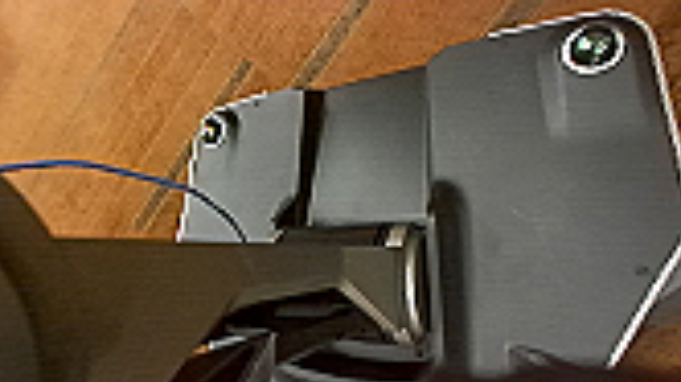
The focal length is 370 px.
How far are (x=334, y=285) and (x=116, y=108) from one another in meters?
1.243

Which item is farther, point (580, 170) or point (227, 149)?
point (227, 149)

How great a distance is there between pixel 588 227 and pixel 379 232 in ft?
0.670

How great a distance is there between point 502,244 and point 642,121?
0.584ft

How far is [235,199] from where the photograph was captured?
57.1 centimetres

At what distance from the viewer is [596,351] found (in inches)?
13.25

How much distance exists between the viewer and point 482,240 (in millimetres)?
395

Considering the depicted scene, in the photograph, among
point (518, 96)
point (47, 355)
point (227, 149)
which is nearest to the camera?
point (47, 355)

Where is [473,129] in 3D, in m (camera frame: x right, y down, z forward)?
(0.155, -0.072, 0.432)

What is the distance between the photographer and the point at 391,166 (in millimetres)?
498

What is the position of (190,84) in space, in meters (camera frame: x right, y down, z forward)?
(-0.435, -0.311, 1.080)

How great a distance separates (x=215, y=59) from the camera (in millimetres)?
1046

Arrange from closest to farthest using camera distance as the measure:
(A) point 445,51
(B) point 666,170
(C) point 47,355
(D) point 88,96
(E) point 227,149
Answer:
(C) point 47,355, (B) point 666,170, (A) point 445,51, (E) point 227,149, (D) point 88,96

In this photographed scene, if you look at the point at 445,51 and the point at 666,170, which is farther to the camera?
the point at 445,51

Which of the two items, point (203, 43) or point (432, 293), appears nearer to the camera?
point (432, 293)

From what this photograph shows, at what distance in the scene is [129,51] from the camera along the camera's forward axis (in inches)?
48.76

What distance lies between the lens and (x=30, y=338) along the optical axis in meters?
0.081

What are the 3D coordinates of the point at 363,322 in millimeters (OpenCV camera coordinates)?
(19, 109, 307)

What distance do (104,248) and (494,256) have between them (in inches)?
14.13

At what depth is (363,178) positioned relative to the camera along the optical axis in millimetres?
514

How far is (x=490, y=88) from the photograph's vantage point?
437 mm

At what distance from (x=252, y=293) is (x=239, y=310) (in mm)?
89

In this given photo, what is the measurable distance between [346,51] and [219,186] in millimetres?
458
